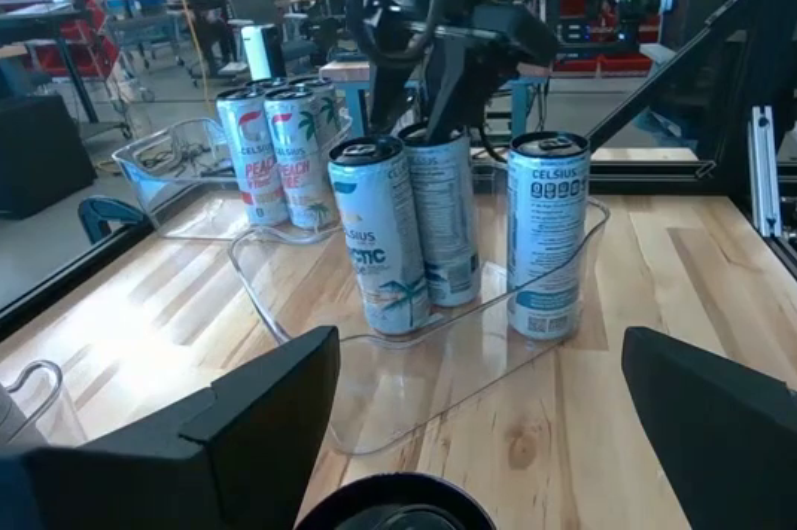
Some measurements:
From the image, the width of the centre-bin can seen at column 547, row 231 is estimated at 0.055 m.
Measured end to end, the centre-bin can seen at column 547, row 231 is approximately 0.164 m.
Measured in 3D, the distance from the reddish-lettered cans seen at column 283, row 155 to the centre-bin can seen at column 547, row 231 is 0.343 m.
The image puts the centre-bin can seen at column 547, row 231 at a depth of 0.344 m.
